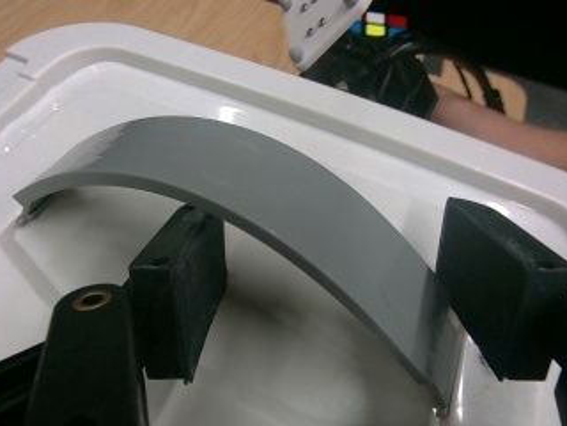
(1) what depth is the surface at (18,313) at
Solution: ~4.0 in
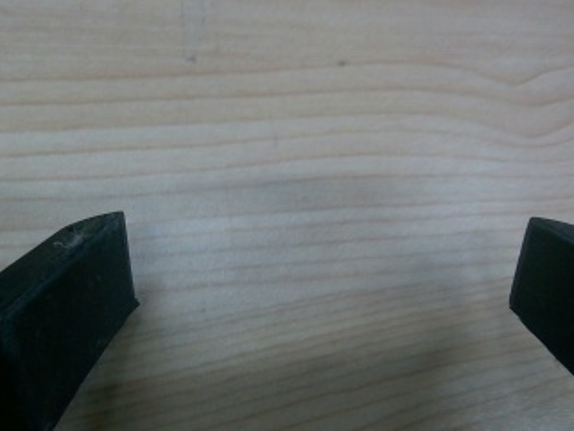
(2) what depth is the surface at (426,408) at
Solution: ~3.7 in
